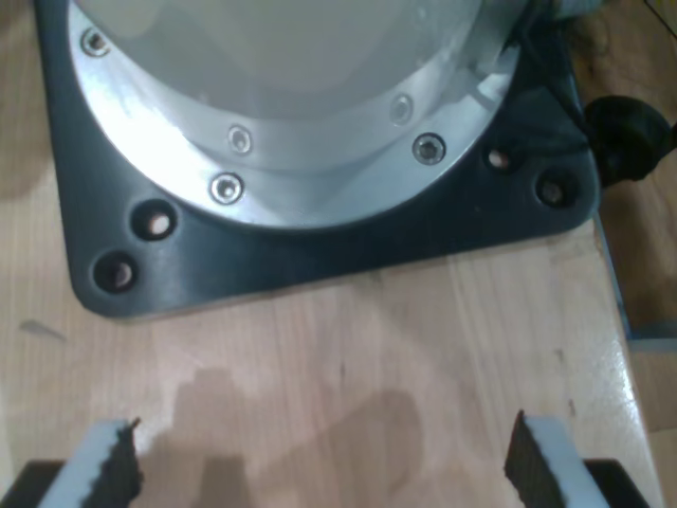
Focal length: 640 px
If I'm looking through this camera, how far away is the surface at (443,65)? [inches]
5.7
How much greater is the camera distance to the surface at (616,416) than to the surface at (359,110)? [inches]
1.4
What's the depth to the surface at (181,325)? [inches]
7.0
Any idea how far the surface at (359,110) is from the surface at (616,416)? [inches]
4.2
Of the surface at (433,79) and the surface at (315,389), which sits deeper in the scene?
surface at (315,389)
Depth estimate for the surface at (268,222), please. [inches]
6.5
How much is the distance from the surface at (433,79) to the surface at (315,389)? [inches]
3.4
